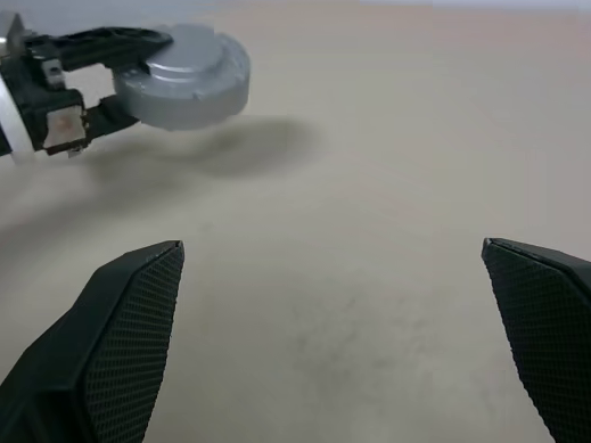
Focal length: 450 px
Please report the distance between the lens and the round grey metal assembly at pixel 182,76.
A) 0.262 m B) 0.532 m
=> A) 0.262 m
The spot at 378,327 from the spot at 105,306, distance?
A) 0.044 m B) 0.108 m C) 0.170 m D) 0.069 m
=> C) 0.170 m
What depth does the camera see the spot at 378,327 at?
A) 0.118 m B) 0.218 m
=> B) 0.218 m
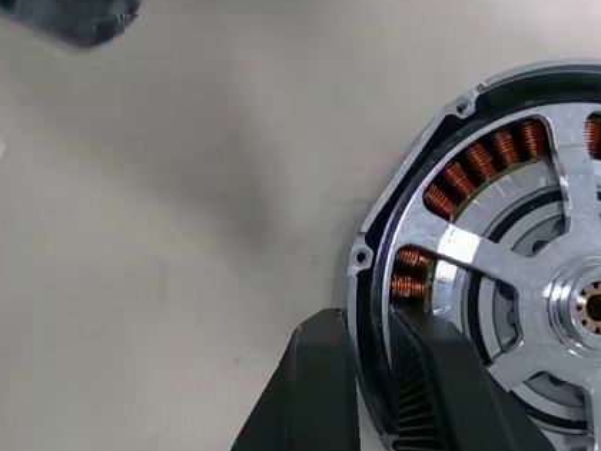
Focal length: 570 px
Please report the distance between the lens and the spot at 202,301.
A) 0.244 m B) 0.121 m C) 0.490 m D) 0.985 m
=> B) 0.121 m
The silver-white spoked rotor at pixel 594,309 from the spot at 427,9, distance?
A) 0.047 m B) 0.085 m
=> B) 0.085 m
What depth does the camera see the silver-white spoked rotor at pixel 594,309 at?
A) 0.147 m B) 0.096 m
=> B) 0.096 m
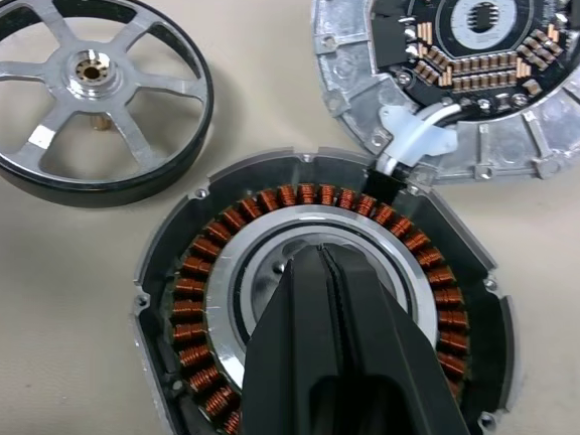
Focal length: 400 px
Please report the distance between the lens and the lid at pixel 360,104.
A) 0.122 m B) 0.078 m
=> A) 0.122 m
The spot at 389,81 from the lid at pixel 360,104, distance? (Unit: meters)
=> 0.010 m.
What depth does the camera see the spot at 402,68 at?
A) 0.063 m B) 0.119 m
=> B) 0.119 m
